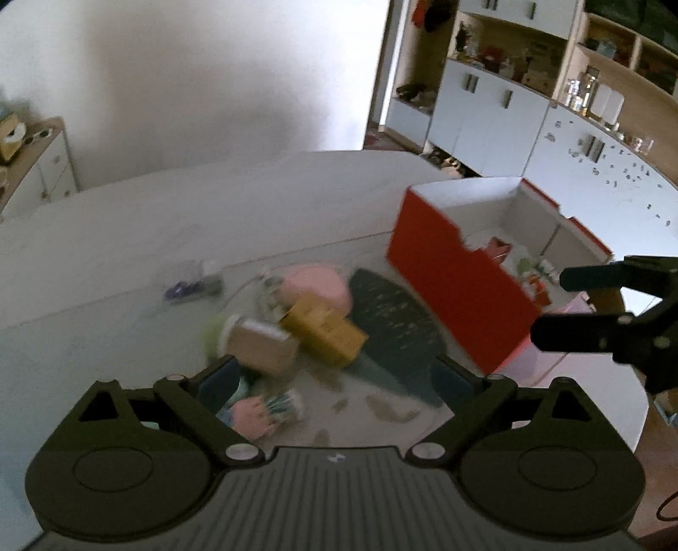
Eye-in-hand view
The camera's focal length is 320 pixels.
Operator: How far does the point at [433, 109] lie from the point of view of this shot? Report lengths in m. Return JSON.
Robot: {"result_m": 2.265}
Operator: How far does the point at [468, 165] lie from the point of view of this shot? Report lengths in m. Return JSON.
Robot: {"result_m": 2.173}
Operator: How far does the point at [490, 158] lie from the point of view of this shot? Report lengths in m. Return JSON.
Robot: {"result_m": 1.962}
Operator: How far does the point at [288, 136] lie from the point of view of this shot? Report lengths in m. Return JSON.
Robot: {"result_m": 1.207}
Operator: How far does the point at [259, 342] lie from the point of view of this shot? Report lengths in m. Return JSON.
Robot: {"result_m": 0.258}
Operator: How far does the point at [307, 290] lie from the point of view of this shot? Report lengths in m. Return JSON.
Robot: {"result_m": 0.308}
